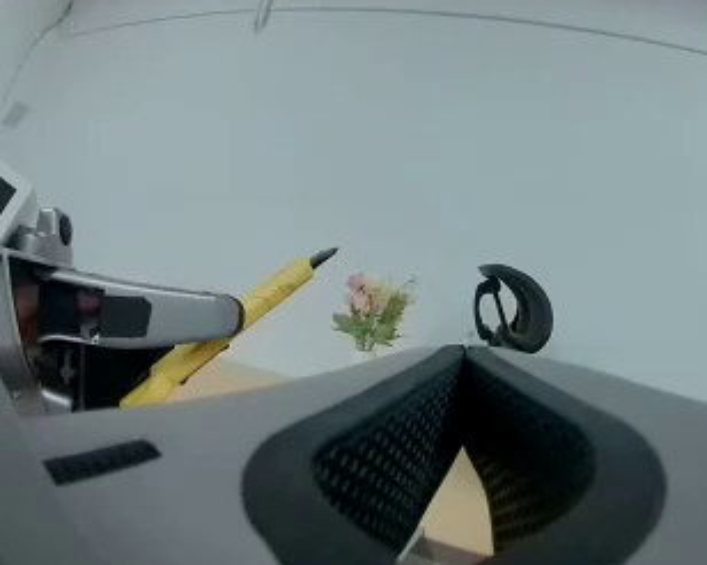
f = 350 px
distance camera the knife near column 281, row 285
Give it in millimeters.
The depth is 234 millimeters.

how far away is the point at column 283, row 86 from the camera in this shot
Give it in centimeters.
Roughly 121.2 centimeters from the viewpoint.

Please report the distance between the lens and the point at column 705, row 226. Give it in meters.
Somewhere near 0.766 meters.

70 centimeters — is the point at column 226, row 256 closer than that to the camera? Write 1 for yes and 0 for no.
0

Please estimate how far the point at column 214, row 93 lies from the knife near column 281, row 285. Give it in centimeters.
My estimate is 140.4 centimeters.

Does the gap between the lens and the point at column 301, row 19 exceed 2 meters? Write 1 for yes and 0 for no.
0

